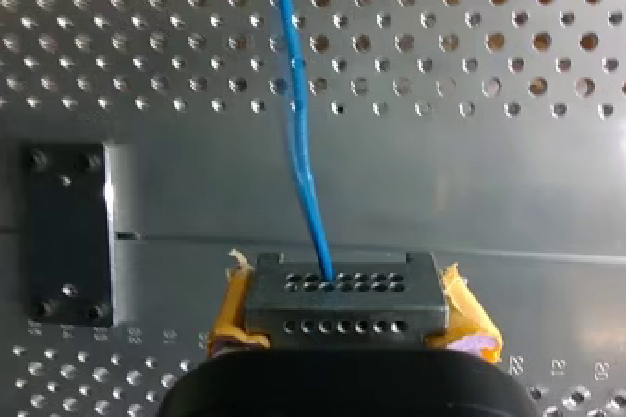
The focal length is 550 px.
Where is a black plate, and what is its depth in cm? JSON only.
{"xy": [71, 233], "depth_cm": 29.4}
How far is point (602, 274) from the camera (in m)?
0.261
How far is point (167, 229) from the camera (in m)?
0.291
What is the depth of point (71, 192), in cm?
29.0
